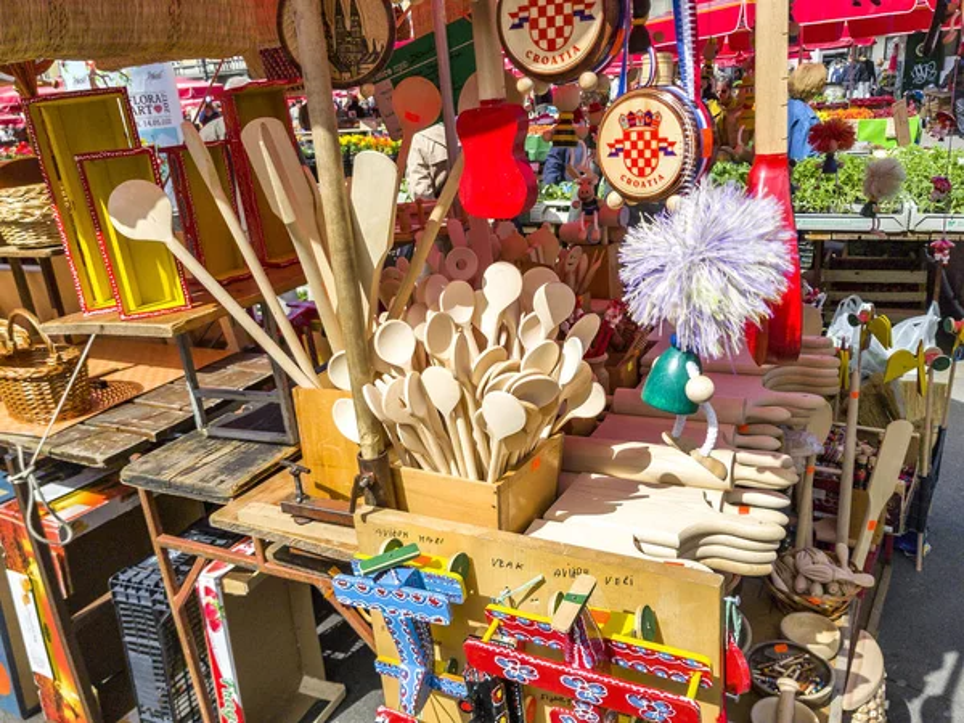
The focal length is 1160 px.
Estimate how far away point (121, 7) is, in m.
1.574
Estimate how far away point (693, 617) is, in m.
1.331
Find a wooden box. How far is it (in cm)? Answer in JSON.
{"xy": [63, 175], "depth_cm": 173.3}
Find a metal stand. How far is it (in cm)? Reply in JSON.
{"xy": [243, 397], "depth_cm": 181.7}
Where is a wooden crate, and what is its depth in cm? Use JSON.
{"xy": [482, 495], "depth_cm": 144.6}
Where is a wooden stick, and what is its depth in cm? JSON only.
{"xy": [246, 246], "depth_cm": 155.8}
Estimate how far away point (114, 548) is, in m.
2.443
